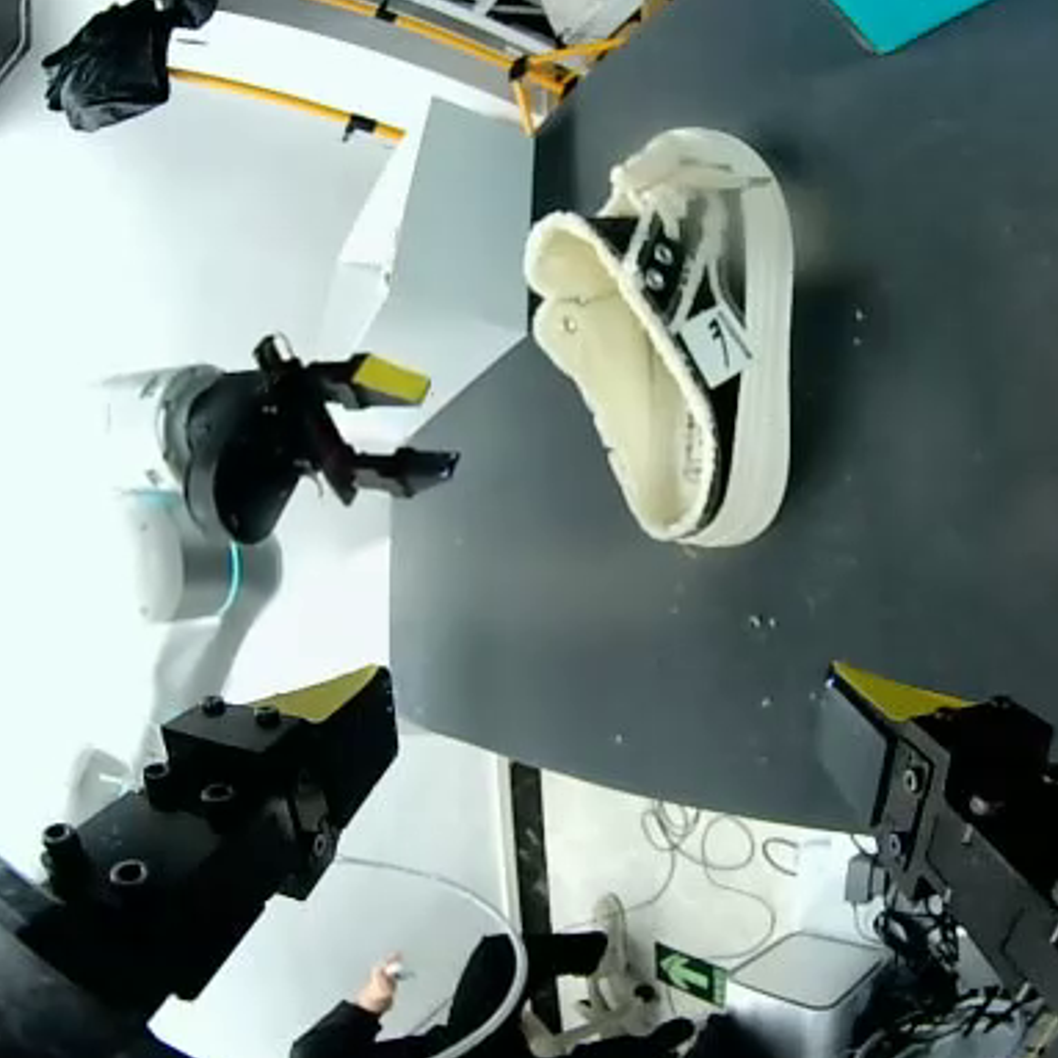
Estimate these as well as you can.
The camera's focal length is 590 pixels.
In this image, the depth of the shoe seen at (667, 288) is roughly 26.5 cm.
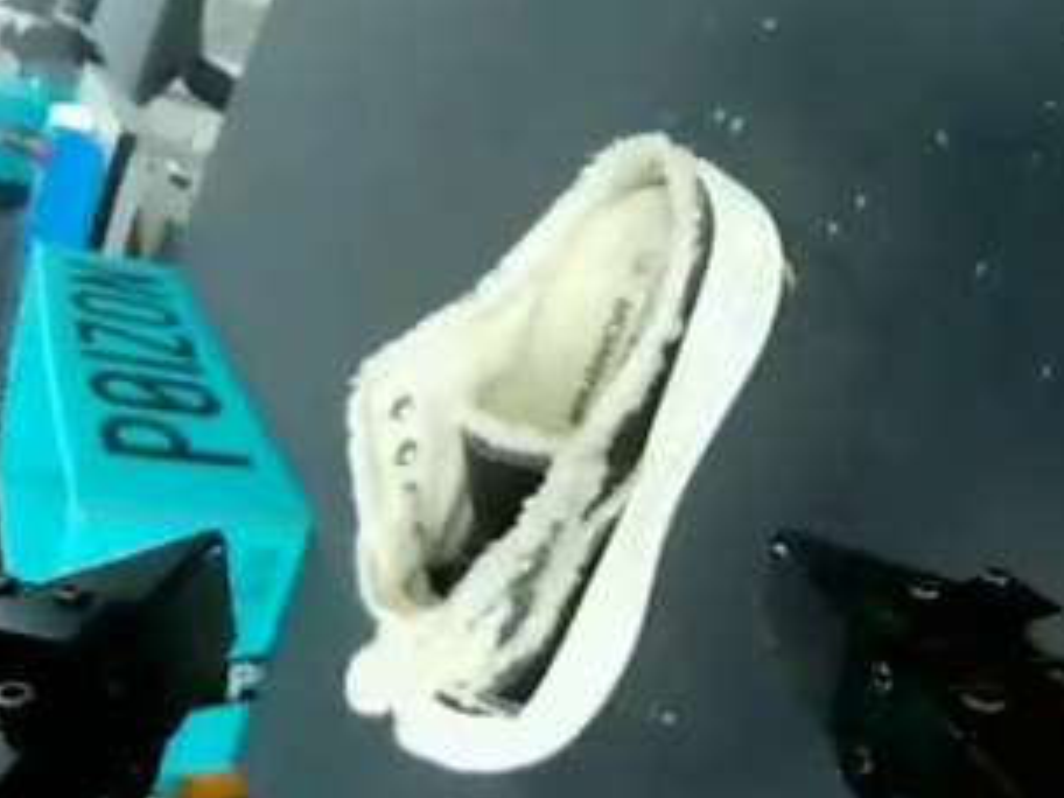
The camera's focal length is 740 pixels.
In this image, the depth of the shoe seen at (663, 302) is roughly 22.1 cm.
